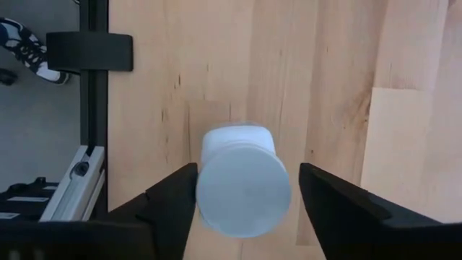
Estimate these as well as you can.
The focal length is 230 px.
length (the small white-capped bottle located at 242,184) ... 5 cm
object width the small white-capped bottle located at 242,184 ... 4 cm
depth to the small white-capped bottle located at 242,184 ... 9 cm
